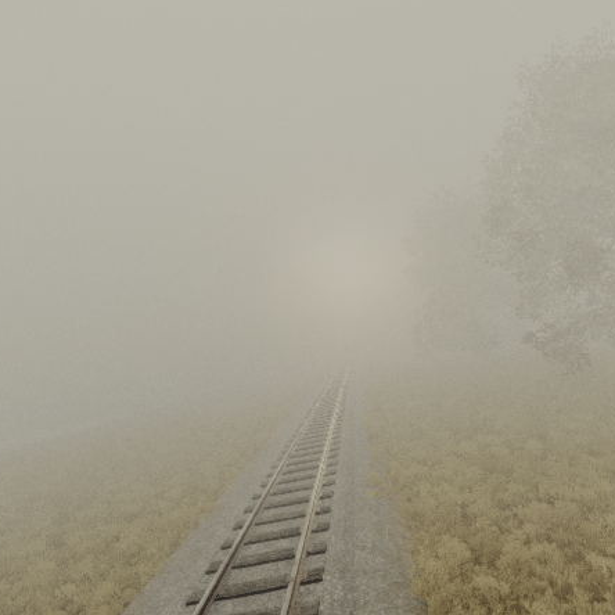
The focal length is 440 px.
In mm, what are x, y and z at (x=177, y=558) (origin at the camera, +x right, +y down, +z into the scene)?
(-2993, 5843, 11416)

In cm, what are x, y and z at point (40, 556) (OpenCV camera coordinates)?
(-772, 714, 1438)

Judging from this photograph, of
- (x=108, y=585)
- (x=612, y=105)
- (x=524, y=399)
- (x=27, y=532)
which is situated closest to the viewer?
(x=108, y=585)

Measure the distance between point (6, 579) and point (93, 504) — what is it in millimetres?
5644

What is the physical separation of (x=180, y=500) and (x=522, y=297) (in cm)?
2243

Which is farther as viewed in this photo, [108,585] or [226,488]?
[226,488]

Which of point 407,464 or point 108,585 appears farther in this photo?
point 407,464

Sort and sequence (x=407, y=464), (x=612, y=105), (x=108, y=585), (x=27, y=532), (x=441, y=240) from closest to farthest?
(x=108, y=585), (x=407, y=464), (x=27, y=532), (x=612, y=105), (x=441, y=240)

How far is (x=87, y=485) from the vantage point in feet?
73.9

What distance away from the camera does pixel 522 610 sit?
683 centimetres

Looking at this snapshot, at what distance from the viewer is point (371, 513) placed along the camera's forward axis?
11588mm

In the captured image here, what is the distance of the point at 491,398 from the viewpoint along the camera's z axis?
79.2ft

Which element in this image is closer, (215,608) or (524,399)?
(215,608)

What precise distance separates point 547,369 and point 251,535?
26996 millimetres

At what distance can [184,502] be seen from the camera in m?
16.2

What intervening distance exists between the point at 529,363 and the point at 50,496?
31.5 meters

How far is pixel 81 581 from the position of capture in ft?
40.5

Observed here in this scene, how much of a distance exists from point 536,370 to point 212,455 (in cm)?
2164
